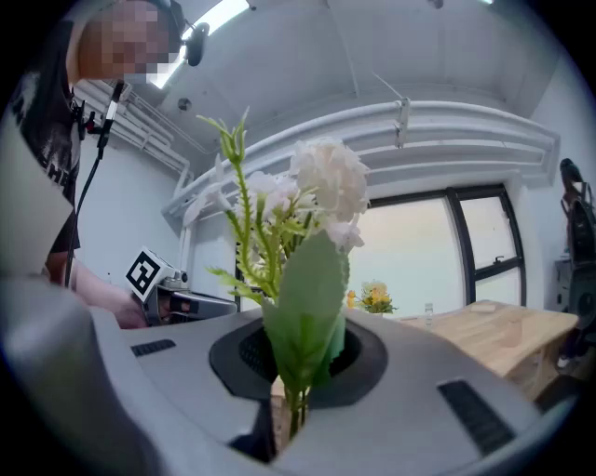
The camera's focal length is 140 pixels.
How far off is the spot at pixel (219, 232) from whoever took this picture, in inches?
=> 65.2
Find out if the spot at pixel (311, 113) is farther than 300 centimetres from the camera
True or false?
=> False
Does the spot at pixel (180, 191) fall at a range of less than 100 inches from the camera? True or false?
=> True
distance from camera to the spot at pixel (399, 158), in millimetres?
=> 992
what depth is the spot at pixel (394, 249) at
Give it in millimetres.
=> 1189
